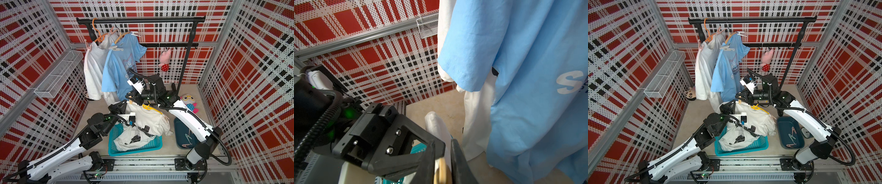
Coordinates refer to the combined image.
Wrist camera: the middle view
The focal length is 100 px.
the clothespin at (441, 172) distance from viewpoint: 0.061m.
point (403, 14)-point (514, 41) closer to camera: Point (514, 41).
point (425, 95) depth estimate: 0.768m.
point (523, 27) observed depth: 0.136m.
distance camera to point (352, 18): 0.421m.
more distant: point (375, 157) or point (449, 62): Point (449, 62).
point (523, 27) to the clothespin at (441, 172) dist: 0.181m.
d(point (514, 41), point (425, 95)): 0.665m.
